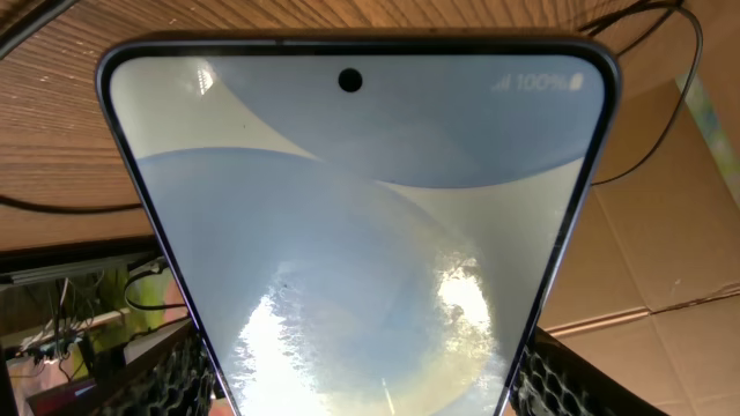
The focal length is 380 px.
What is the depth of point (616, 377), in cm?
82.7
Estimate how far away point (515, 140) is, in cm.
6.1
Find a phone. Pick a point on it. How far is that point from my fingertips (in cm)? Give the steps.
Where the fingertips would meet: pixel (366, 341), depth ≈ 9.5 cm
Phone: pixel (361, 168), depth ≈ 6.5 cm
Ahead = object depth - fingertip depth = 6.5 - 9.5 = -3.0 cm
Right of the fingertips ≈ -0.1 cm
Down from the fingertips ≈ -4.1 cm
Distance = sqrt(ahead^2 + right^2 + down^2) = sqrt((-3.0)^2 + (-0.1)^2 + (-4.1)^2) = 5.1 cm
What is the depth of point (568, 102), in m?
0.06
